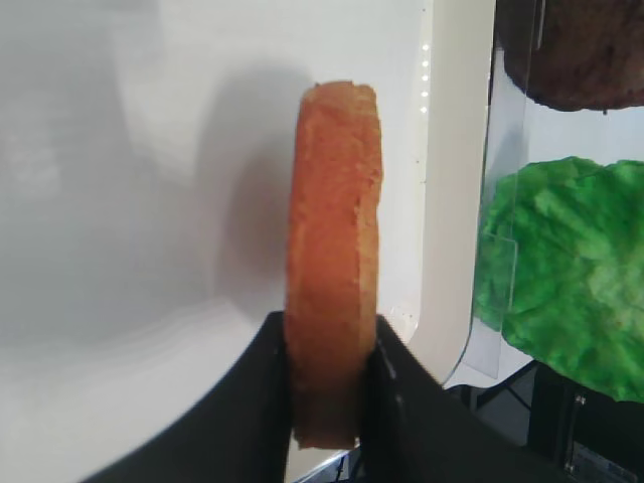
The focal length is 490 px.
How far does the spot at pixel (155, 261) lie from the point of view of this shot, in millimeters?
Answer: 154 mm
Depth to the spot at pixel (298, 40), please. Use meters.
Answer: 0.161 m
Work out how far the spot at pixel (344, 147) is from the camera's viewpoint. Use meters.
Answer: 0.089 m
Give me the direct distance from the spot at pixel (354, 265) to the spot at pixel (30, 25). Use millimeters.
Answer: 98 mm
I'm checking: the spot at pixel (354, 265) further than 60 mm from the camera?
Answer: yes
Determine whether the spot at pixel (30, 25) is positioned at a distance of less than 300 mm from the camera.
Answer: yes
